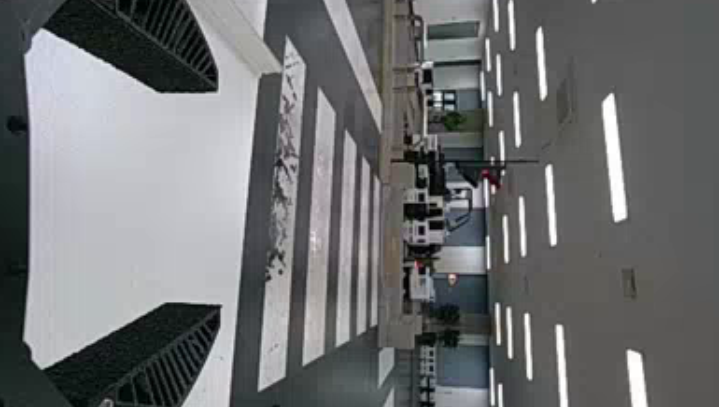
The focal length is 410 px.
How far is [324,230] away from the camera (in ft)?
11.87

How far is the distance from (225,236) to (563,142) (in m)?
5.94

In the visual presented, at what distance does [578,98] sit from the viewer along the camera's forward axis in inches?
196.38

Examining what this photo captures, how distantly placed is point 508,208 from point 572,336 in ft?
16.75

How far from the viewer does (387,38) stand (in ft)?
23.37

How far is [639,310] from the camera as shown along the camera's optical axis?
11.226 ft

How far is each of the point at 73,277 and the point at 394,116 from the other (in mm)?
7774

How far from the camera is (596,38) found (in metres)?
4.34

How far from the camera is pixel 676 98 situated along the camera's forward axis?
2869 millimetres

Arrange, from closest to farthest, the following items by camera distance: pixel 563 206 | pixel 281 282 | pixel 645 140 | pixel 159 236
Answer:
pixel 159 236 < pixel 281 282 < pixel 645 140 < pixel 563 206

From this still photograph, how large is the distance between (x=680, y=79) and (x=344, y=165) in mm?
2941

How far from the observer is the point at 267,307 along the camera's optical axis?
2472 millimetres

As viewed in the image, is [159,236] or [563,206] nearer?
[159,236]

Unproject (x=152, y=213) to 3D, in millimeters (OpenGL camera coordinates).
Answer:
(-216, -11, -426)

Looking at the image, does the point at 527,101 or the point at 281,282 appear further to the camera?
the point at 527,101

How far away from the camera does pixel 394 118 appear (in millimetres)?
7867

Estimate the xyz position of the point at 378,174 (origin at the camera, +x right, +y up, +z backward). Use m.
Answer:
(0.300, 0.467, -6.502)

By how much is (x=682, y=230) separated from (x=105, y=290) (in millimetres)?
3506

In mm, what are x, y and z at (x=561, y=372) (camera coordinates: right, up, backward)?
(2825, -2370, -5625)

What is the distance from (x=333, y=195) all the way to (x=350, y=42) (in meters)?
1.94

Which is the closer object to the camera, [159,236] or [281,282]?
[159,236]

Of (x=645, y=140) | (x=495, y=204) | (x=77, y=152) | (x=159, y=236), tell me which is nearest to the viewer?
(x=77, y=152)

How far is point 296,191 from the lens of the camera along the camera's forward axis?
2927 millimetres
